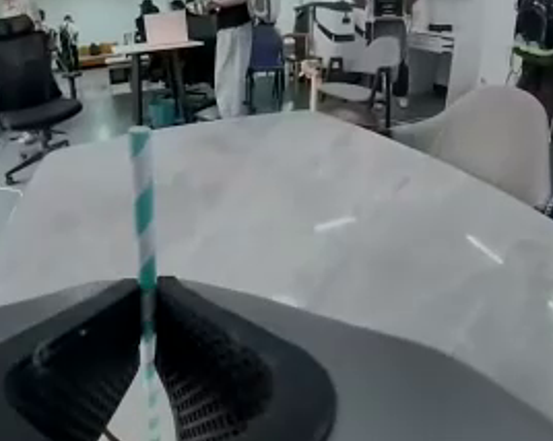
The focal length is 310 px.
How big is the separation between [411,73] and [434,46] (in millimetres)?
454

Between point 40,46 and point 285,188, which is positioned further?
point 40,46

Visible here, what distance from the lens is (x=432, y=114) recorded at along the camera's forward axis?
3.121m

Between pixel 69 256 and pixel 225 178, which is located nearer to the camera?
pixel 69 256

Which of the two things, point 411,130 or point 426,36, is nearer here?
point 411,130

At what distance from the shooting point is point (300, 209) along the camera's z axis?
0.427 m

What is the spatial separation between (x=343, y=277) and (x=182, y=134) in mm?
433

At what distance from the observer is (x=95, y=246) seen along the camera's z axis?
32.7 centimetres

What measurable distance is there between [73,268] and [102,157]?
29.4 centimetres

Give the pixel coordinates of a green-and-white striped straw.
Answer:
(141, 205)

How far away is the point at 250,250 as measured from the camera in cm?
35.7

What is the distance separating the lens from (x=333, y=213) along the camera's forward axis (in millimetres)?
423

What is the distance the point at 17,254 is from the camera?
0.934 ft

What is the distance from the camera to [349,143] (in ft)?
1.991

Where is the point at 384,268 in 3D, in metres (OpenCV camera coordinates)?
(0.112, 0.052, 0.350)

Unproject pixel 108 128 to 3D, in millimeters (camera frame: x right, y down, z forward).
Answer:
(-1613, -855, 2641)

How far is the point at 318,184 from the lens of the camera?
1.575 ft

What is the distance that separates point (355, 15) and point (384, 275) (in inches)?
162.53
